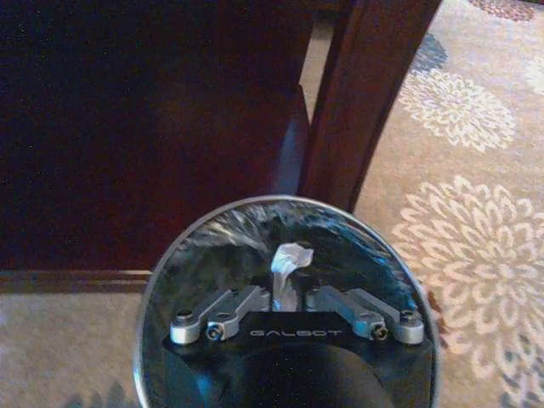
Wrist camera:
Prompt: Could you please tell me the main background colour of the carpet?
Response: The carpet's background is beige.

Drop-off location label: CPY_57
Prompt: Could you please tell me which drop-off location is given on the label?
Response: The drop-off location is CPY_57.

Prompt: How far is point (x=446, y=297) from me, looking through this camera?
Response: around 58.4 centimetres

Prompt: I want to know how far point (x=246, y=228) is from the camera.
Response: around 29.9 centimetres

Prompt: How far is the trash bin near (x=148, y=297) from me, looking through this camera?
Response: around 24.1 centimetres

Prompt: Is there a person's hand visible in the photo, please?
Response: No, there isn't.

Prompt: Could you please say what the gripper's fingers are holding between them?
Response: A crumpled whitish scrap.

